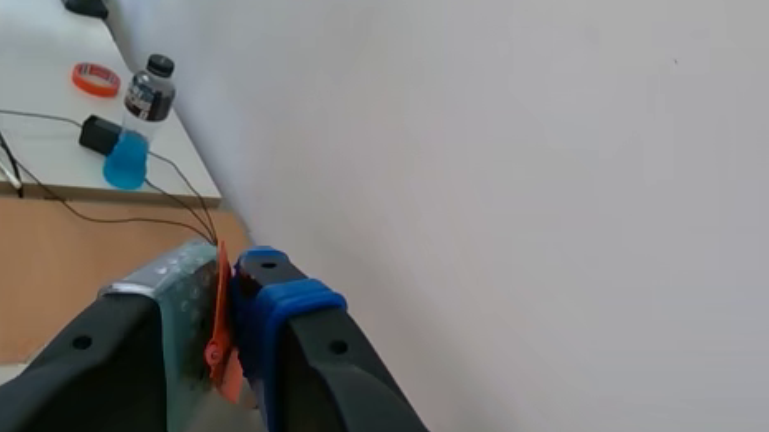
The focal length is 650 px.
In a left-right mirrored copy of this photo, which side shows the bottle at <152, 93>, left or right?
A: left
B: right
B

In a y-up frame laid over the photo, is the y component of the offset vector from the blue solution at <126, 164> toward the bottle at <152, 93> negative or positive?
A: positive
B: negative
A

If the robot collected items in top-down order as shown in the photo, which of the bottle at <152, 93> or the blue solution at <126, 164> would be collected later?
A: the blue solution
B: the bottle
A

